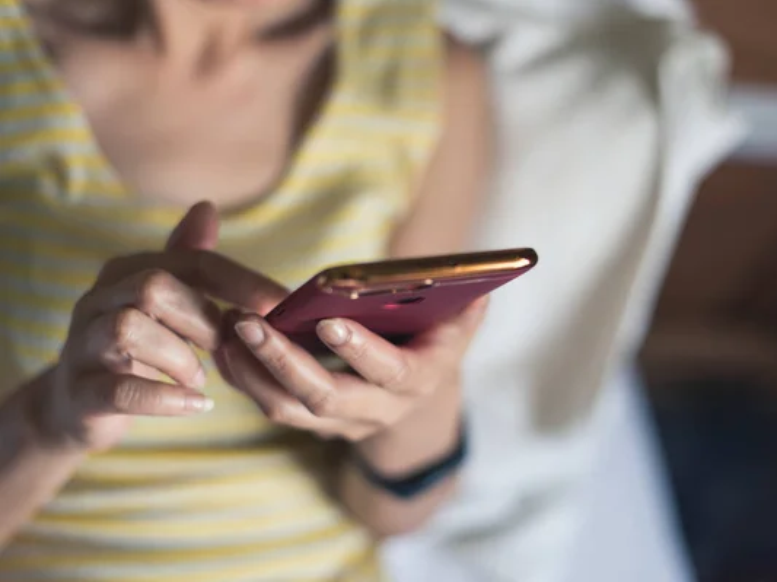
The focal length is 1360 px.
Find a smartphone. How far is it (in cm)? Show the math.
Position in the image: (397, 292)
Edges: (266, 318), (537, 260)
Size in pixels = sqrt((537 - 266)^2 + (318 - 260)^2) = 277 px
Actual size ≈ 10.7 cm
Depth = focal length * actual size / size in pixels = 1360 * 10.7 / 277 = 52.5 cm
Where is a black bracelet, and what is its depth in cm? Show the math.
Position in the image: (419, 476)
Edges: (368, 482), (467, 455)
Size in pixels = sqrt((467 - 368)^2 + (482 - 455)^2) = 103 px
Actual size ≈ 6.0 cm
Depth = focal length * actual size / size in pixels = 1360 * 6.0 / 103 = 79.2 cm
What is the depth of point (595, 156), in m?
0.920
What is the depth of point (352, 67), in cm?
82.1
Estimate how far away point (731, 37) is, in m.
1.057
